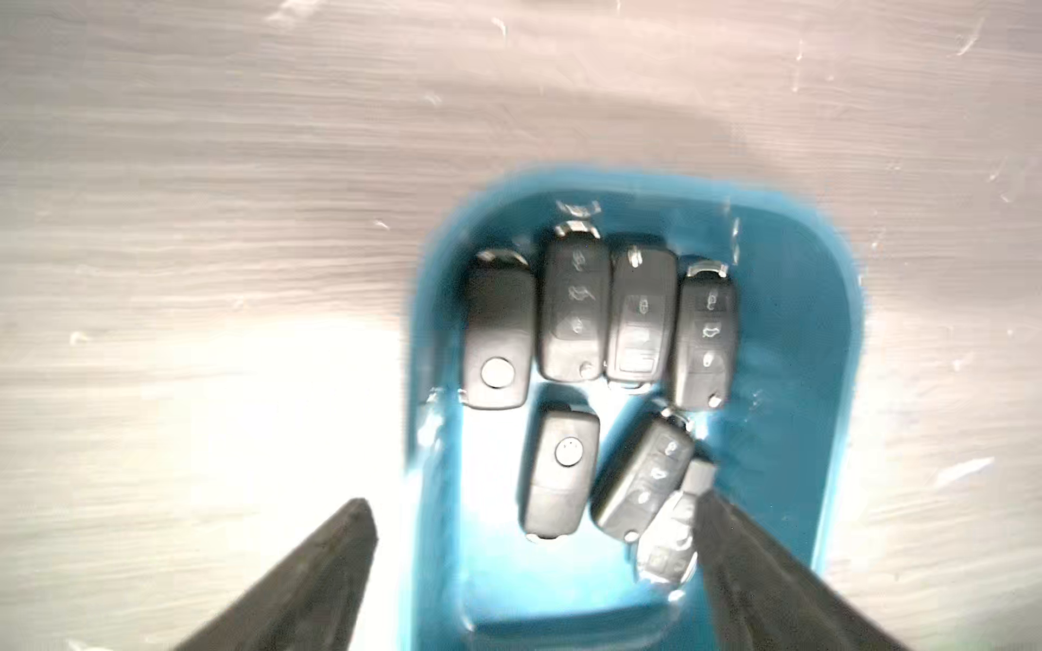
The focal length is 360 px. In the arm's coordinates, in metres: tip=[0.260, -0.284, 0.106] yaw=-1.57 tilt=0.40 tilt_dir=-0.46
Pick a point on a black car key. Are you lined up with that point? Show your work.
Black car key: at (559, 480)
Going straight down, the gripper lands at: (500, 419)
Gap right in the image ≈ 0.029 m
Gap up in the image ≈ -0.032 m
Image right, in the arm's axes = (cos(yaw), sin(yaw)) = (cos(-1.57), sin(-1.57)) = (0.001, -1.000)
Image up, in the arm's axes = (-sin(yaw), cos(yaw)) = (1.000, 0.001)
Move = gap right × image right + gap up × image up = 0.029 × (0.001, -1.000) + (-0.032) × (1.000, 0.001) = (-0.032, -0.029) m
New position = tip + move = (0.260, -0.284) + (-0.032, -0.029) = (0.228, -0.313) m
Distance to move = √((-0.032)² + (-0.029)²) = 0.043 m
Lined up (within 0.02 m)? 0.043 ≥ 0.02, so no
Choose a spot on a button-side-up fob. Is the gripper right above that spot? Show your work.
Button-side-up fob: at (577, 274)
Going straight down, the gripper lands at: (500, 419)
Gap right in the image ≈ 0.034 m
Gap up in the image ≈ 0.059 m
Image right, in the arm's axes = (cos(yaw), sin(yaw)) = (cos(-1.57), sin(-1.57)) = (0.001, -1.000)
Image up, in the arm's axes = (-sin(yaw), cos(yaw)) = (1.000, 0.001)
Move = gap right × image right + gap up × image up = 0.034 × (0.001, -1.000) + 0.059 × (1.000, 0.001) = (0.059, -0.034) m
New position = tip + move = (0.260, -0.284) + (0.059, -0.034) = (0.319, -0.318) m
Distance to move = √(0.059² + (-0.034)²) = 0.068 m
Lined up (within 0.02 m)? 0.068 ≥ 0.02, so no
